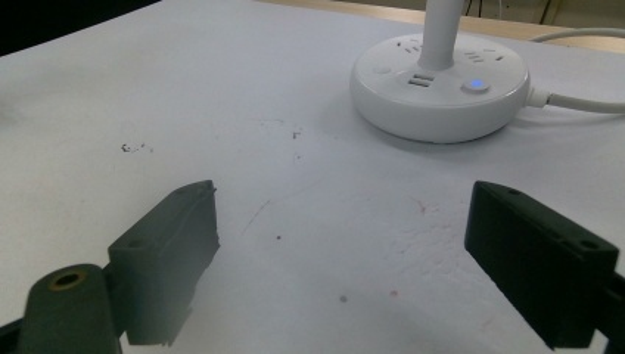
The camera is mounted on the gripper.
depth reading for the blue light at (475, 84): 0.191 m
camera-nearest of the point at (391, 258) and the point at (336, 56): The point at (391, 258)
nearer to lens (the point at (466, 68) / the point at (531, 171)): The point at (531, 171)
